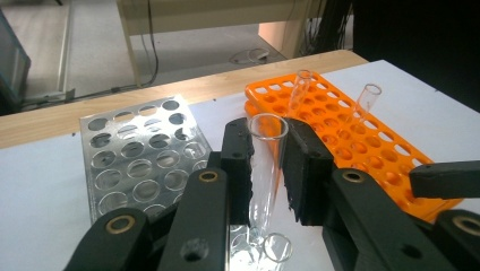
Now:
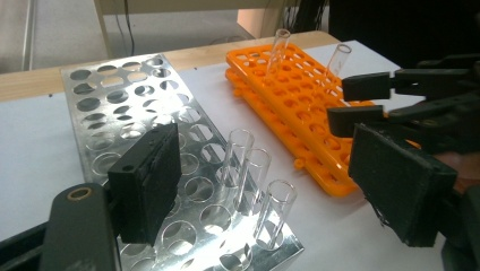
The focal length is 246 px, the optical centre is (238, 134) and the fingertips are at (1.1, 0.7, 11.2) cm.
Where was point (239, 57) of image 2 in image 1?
[258, 90]
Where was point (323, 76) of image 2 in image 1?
[350, 110]
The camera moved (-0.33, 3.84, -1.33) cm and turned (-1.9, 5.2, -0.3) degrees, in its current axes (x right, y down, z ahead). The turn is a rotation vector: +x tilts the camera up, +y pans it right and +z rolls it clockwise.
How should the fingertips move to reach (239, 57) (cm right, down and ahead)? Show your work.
Match in image 1: (258, 90)
Lens distortion: small
Corrected for the turn = (258, 90) rotated by (1.9, -5.2, 0.3) degrees = (236, 82)
Disparity in y = 82 − 57 = 25 px
Pixels from centre = 82 − 134 = -52 px
Depth = (focal length × move down − pixels from centre × move ahead) ÷ disparity = (246 × 3.84 − (-52) × (-1.33)) ÷ 25 = (944.64 − 69.16) ÷ 25 = 875.48 ÷ 25 = 35.0 cm
Right of the camera ≈ 0.1 cm
Down from the camera ≈ -11.1 cm
Offset = (right, down, depth) − fingertips = (0.1, -11.1, 35.0) − (1.1, 0.7, 11.2) = (-1.0, -11.8, 23.8) cm
Between the fingers? no
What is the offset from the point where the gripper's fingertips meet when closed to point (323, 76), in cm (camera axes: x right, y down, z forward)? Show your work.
Match in image 1: (350, 110)
Lens distortion: small
Corrected for the turn = (350, 110) rotated by (1.9, -5.2, 0.3) degrees = (325, 103)
Disparity in y = 103 − 76 = 27 px
Pixels from centre = 103 − 134 = -31 px
Depth = (focal length × move down − pixels from centre × move ahead) ÷ disparity = (246 × 3.84 − (-31) × (-1.33)) ÷ 27 = (944.64 − 41.23) ÷ 27 = 903.41 ÷ 27 = 33.5 cm
Right of the camera = (x − centre x) × depth ÷ focal length = (323 − 238) × 33.5 ÷ 246 = 11.6 cm
Down from the camera = (y − centre y) × depth ÷ focal length = (76 − 134) × 33.5 ÷ 246 = -7.9 cm
Offset = (right, down, depth) − fingertips = (11.6, -7.9, 33.5) − (1.1, 0.7, 11.2) = (10.5, -8.6, 22.3) cm
Between the fingers? no
